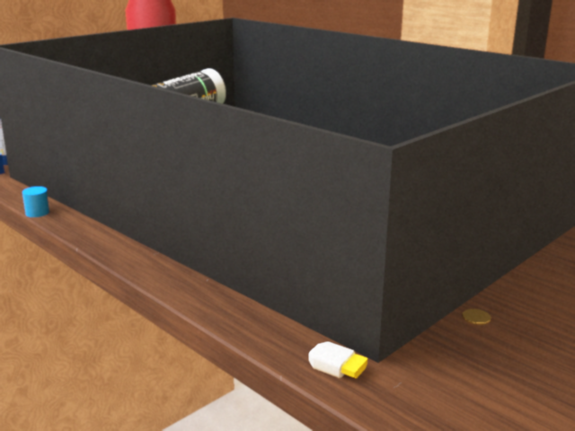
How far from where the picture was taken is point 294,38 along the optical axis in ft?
3.36

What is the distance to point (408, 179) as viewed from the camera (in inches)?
19.12

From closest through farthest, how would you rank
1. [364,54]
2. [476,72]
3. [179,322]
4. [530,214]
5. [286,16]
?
[179,322]
[530,214]
[476,72]
[364,54]
[286,16]

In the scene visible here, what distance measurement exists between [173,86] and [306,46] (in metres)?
0.23

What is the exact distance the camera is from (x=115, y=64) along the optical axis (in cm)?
97.0

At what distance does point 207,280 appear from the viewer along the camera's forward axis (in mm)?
648

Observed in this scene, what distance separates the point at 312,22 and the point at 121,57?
11.023 ft

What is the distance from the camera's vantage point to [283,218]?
0.56 metres

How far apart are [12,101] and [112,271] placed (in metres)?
0.31

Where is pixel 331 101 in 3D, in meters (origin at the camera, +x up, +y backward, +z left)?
(0.167, -1.008, -0.064)

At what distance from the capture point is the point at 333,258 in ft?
1.73

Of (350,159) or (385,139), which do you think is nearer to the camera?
(350,159)

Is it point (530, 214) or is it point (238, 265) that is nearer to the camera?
point (238, 265)

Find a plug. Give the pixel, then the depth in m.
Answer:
(337, 360), 0.508 m

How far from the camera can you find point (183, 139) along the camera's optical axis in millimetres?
619

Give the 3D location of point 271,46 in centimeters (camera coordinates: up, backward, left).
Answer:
(26.0, -106.0, 2.4)

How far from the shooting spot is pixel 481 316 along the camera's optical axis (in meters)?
0.59

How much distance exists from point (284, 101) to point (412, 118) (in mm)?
237
